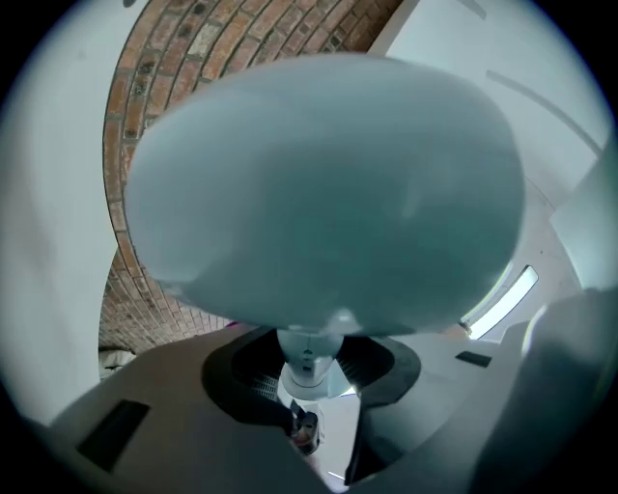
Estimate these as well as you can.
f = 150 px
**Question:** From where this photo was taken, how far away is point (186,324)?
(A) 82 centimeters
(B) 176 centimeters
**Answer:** A

